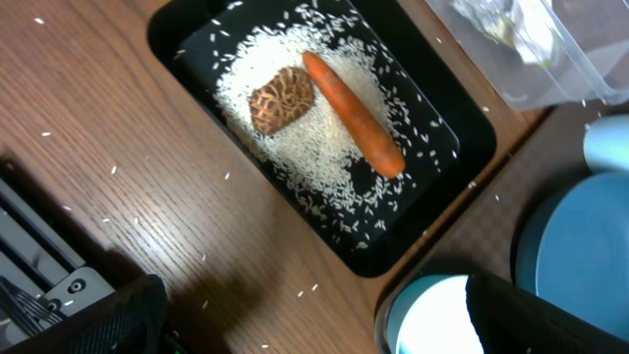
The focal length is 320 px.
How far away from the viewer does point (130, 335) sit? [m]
~0.080m.

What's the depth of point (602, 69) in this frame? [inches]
~11.8in.

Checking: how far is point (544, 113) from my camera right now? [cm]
~35.6cm.

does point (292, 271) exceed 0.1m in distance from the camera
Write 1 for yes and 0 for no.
1

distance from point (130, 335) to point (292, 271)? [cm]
~21.5cm.

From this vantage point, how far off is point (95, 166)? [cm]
~25.5cm.

